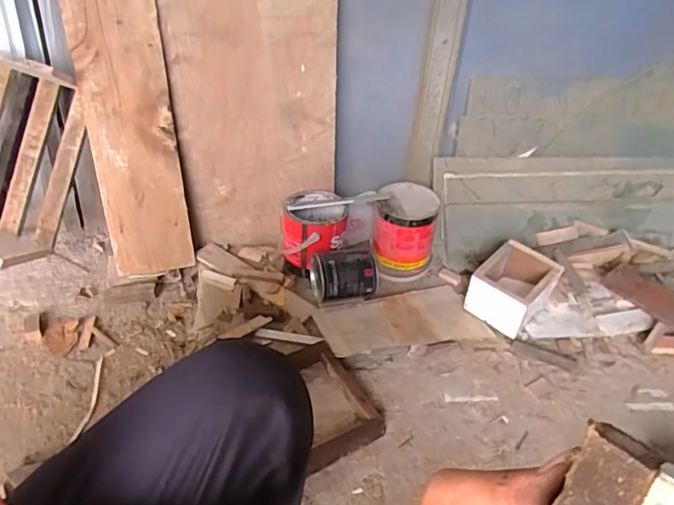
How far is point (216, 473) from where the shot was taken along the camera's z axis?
0.359 meters

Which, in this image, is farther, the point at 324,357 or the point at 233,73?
the point at 233,73

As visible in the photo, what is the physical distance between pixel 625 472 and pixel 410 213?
1018mm

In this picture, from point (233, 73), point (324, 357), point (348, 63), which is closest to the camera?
point (324, 357)

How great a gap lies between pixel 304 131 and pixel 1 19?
0.717 metres

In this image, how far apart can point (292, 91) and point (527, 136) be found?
0.604m

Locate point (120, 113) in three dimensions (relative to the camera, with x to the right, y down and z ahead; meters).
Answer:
(-0.457, -0.293, 1.044)

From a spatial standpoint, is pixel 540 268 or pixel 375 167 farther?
pixel 375 167

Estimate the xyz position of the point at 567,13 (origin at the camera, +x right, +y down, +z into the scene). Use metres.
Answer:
(0.542, -0.565, 1.199)

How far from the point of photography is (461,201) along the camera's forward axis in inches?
50.31

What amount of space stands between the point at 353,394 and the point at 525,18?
93.3 centimetres

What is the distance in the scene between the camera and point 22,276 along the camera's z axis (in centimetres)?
119.9

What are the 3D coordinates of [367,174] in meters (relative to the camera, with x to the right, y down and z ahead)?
(0.078, -0.205, 1.334)

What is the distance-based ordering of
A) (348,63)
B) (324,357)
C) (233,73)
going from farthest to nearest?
1. (348,63)
2. (233,73)
3. (324,357)

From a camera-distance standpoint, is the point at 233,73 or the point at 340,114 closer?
the point at 233,73

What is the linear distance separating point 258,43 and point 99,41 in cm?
32.3

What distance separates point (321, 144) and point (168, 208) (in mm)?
383

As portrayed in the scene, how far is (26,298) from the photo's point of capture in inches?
44.92

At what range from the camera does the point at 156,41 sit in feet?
3.295

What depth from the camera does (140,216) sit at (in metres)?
1.151

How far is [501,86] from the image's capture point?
1.234 metres

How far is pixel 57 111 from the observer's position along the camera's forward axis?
1166 millimetres

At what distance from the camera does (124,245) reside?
1176 millimetres
